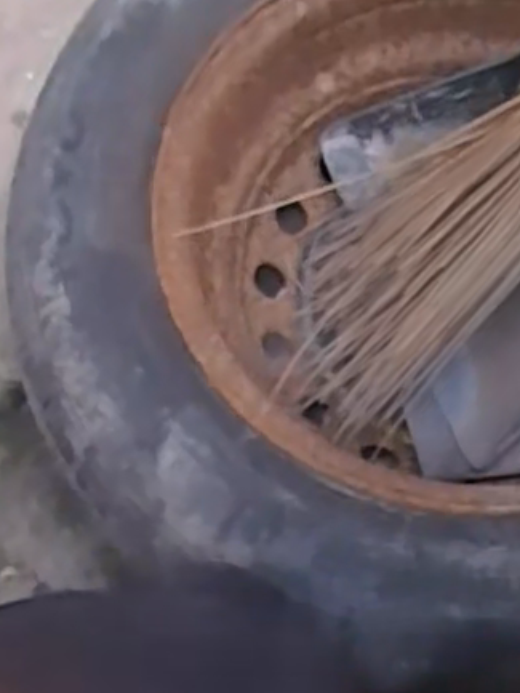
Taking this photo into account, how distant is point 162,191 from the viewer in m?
0.671

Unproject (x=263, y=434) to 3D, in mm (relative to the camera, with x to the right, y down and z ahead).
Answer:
(3, 52, 603)

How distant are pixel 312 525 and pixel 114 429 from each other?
0.409 ft

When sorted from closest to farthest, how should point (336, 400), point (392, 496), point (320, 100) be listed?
point (392, 496)
point (336, 400)
point (320, 100)

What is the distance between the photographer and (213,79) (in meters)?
0.707

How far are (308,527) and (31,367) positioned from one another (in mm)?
193

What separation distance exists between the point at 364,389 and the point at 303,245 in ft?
0.554

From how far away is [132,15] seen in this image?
0.702m

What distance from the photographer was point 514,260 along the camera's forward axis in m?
0.575

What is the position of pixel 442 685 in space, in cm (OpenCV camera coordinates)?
(9.7, 18.1, 53.1)

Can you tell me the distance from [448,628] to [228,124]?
1.237 feet

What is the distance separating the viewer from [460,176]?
1.953 ft

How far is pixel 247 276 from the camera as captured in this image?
765 mm

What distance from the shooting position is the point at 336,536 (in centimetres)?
56.0

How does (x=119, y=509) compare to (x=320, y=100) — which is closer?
(x=119, y=509)

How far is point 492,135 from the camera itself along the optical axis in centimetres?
57.1

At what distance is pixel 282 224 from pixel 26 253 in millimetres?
236

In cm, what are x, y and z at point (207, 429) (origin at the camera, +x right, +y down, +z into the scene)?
(-2.9, 4.8, 59.3)

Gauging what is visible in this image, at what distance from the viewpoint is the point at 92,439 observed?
0.601 m

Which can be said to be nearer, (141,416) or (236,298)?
(141,416)

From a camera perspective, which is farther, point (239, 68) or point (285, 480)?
point (239, 68)

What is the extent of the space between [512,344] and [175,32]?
1.019 ft

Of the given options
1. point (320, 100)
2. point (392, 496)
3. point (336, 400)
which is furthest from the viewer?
point (320, 100)
